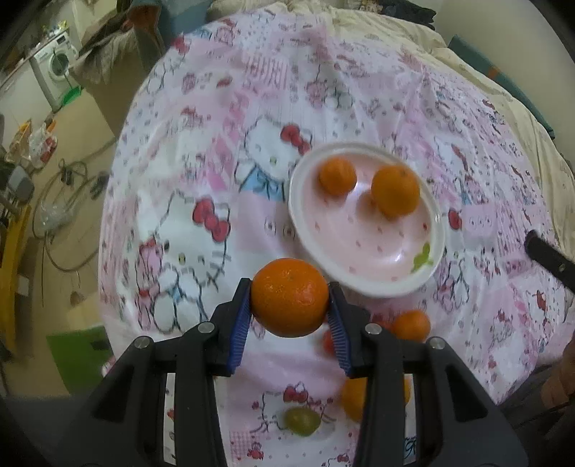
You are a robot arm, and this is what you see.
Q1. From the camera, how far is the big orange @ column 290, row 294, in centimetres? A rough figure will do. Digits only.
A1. 10

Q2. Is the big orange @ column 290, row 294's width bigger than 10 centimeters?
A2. no

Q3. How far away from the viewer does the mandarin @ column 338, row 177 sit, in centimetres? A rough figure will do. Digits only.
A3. 23

